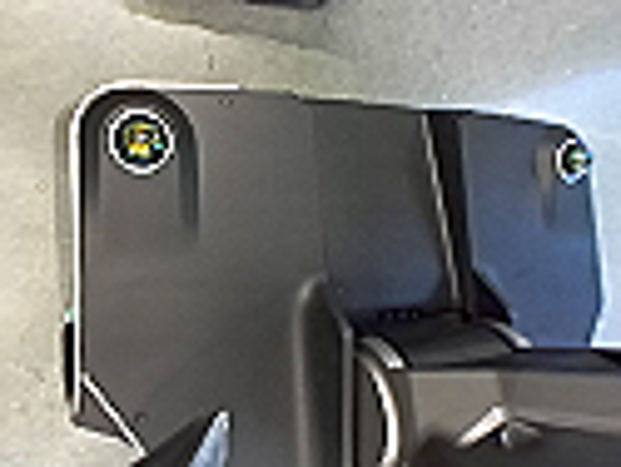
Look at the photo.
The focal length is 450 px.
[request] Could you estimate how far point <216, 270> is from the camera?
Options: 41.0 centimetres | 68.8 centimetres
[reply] 41.0 centimetres
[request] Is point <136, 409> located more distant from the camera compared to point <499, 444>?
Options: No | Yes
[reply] Yes
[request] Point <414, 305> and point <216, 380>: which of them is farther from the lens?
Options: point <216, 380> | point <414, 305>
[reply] point <414, 305>
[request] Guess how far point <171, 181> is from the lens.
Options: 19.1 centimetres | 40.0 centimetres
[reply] 40.0 centimetres
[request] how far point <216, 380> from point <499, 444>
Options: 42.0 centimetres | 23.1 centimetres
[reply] 23.1 centimetres
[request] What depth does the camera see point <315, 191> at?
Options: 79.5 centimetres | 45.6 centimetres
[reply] 45.6 centimetres
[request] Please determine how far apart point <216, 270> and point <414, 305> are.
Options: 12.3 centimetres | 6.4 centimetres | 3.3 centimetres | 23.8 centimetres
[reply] 23.8 centimetres
